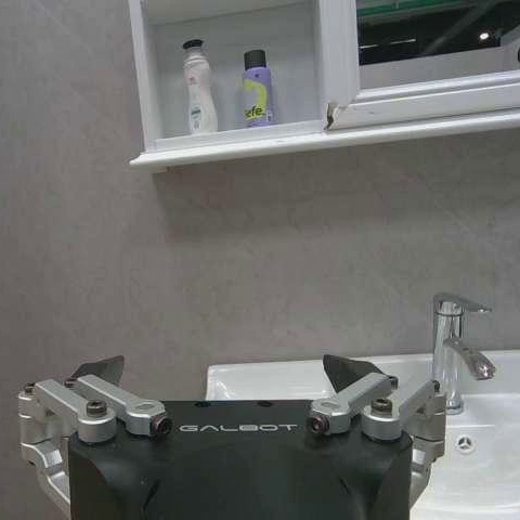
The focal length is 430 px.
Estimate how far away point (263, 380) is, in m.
0.762
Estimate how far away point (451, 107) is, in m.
0.585
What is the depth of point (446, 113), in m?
0.590
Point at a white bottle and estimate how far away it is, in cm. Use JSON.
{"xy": [196, 67], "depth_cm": 65.6}
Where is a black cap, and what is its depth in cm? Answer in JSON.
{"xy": [255, 59], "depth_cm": 65.3}
